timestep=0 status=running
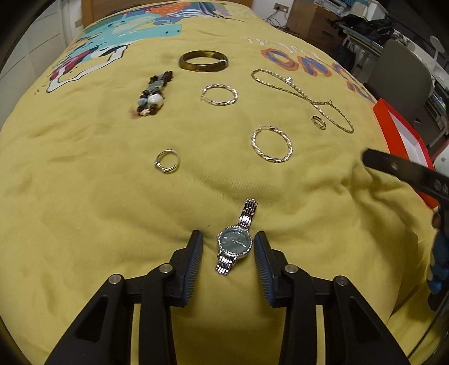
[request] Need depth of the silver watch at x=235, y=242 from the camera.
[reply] 105 millimeters
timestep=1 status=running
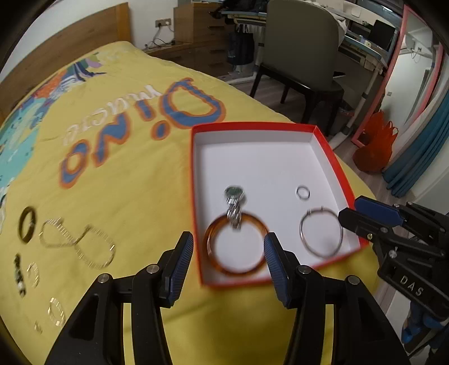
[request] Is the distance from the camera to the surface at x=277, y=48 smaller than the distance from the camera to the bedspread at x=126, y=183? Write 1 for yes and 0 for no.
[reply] 0
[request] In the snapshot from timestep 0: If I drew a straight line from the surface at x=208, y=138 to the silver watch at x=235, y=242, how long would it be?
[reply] 89 millimeters
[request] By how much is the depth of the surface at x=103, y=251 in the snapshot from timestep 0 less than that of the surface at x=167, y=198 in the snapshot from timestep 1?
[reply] 115 millimeters
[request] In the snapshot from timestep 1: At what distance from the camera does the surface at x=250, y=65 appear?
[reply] 1398 millimeters
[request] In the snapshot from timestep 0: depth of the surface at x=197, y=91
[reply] 171 millimeters
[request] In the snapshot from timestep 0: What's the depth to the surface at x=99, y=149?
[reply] 124 millimeters
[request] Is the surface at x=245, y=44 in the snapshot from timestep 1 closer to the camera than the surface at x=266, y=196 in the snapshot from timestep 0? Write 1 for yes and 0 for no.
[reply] 0
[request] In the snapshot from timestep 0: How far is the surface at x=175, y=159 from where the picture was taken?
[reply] 130 millimeters
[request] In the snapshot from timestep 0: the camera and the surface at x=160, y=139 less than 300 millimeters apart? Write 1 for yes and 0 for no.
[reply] 1
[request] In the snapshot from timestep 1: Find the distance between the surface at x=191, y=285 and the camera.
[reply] 160 millimeters
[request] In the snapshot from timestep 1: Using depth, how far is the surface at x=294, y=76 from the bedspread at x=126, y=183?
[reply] 862 millimeters
